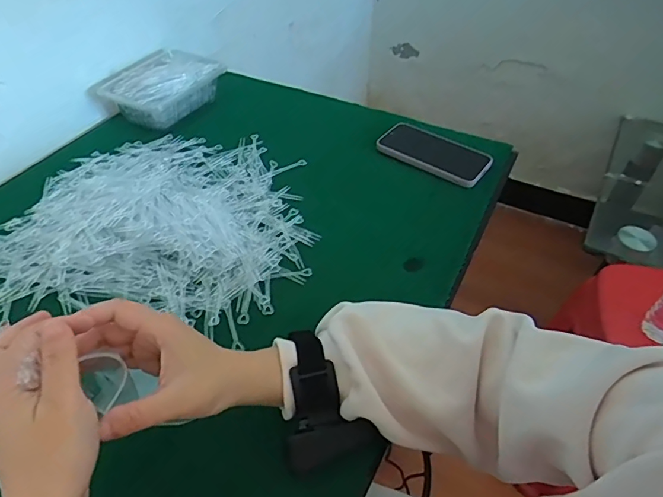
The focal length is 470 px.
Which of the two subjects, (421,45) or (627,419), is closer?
(627,419)

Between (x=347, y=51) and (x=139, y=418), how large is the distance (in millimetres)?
1480

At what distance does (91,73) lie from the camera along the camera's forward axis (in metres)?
0.73

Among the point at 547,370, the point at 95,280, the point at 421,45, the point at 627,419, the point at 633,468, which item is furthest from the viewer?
the point at 421,45

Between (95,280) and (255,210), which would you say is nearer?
(95,280)

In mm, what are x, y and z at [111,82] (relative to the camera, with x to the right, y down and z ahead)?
(-341, -258, 734)

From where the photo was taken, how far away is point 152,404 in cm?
32.2

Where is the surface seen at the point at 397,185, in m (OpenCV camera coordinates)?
(0.091, -0.088, 0.657)

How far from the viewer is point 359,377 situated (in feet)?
1.19

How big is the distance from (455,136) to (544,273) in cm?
111.1

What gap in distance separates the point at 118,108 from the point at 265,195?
30.7cm

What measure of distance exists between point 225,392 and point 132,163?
0.43 meters

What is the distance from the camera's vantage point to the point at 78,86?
0.71 m

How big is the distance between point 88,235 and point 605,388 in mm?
523

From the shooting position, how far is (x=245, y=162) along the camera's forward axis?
679 millimetres

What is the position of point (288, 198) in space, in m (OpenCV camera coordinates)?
(-0.056, -0.065, 0.618)

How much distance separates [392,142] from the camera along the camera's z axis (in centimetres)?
69.1

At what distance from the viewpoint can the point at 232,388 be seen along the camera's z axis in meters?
0.35

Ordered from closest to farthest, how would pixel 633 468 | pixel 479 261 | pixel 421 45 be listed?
1. pixel 633 468
2. pixel 421 45
3. pixel 479 261

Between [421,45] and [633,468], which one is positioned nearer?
[633,468]

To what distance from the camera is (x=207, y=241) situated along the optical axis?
52.9 centimetres

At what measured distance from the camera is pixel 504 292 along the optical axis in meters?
1.67

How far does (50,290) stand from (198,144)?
0.30 m
